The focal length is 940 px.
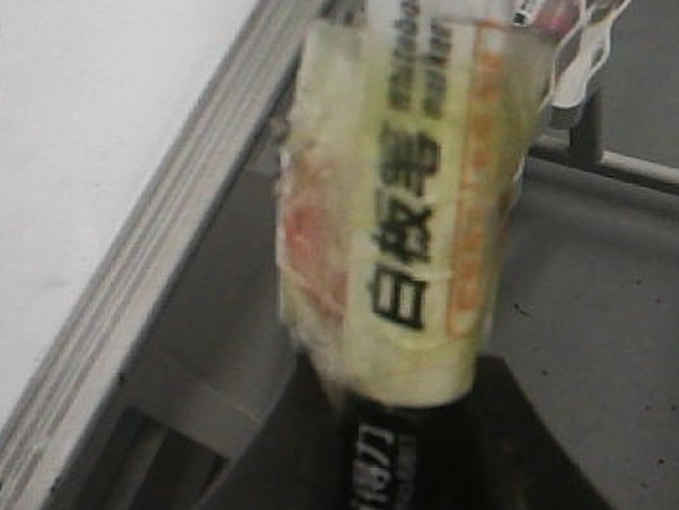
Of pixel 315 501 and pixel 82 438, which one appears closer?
pixel 315 501

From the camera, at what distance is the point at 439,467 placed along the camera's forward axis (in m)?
0.098

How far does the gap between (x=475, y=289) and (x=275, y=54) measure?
0.189m

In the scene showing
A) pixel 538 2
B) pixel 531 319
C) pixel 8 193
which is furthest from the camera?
pixel 531 319

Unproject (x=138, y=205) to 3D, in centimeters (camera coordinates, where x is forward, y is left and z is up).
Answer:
(25.4, 5.3, 1.3)

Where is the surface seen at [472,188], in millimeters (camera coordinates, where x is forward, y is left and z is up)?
(87, -12, 6)

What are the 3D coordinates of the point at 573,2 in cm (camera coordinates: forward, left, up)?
(43.6, -11.2, 12.0)

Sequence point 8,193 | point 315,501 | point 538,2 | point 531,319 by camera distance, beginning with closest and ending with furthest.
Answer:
point 315,501 < point 8,193 < point 538,2 < point 531,319

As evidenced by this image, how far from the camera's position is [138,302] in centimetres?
25.1

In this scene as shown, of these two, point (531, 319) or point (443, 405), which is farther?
point (531, 319)

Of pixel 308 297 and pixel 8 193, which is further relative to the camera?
pixel 8 193

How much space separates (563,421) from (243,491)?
0.893 m

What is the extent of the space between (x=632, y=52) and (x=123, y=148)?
91.0cm

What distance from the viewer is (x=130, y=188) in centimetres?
25.2

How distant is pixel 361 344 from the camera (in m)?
0.094

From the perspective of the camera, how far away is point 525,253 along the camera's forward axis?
3.278 ft

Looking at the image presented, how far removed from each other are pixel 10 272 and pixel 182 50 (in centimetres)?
7.2

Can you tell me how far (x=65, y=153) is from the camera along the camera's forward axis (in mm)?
243

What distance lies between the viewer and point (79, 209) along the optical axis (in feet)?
0.808

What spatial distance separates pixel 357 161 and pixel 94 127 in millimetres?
171

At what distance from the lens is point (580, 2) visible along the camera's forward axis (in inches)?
17.10

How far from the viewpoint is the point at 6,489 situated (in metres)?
0.241

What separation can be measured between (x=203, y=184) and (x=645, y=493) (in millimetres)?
755
